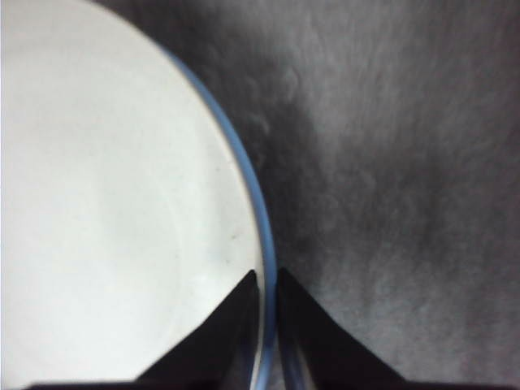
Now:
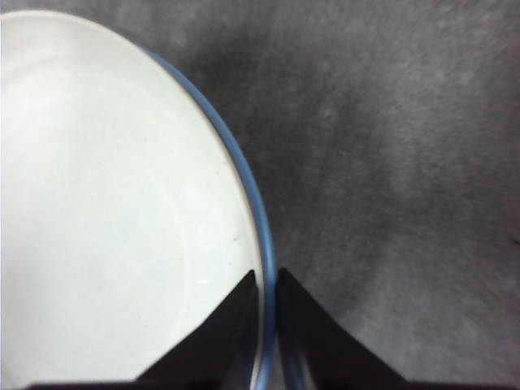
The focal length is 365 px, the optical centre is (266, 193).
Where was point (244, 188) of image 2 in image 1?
moved
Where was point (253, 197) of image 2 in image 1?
moved
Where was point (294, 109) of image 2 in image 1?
out of view
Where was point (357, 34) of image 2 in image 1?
out of view
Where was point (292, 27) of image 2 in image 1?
out of view
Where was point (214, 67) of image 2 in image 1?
out of view
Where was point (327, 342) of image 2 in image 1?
on the gripper
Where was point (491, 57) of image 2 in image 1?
out of view
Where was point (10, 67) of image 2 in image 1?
out of view
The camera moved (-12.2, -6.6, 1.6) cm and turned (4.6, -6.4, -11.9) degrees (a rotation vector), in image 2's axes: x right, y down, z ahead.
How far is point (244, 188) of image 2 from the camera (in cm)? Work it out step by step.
Match in image 1: it moved, so can't triangulate
Depth: about 12.1 cm
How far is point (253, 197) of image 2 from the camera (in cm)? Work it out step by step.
Match in image 1: it moved, so can't triangulate
Depth: about 12.1 cm
